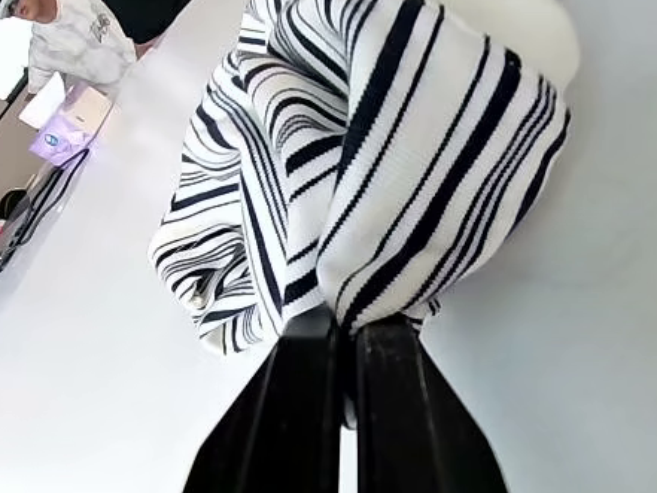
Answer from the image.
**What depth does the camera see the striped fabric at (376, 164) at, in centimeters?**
8.7 centimeters

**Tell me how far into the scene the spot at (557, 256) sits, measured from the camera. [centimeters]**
11.2 centimeters

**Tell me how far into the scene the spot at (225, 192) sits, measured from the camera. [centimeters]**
17.0 centimeters

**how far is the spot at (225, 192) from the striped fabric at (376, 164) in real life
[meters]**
0.095 meters

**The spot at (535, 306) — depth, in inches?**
4.3 inches

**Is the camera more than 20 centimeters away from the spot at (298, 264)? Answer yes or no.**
No

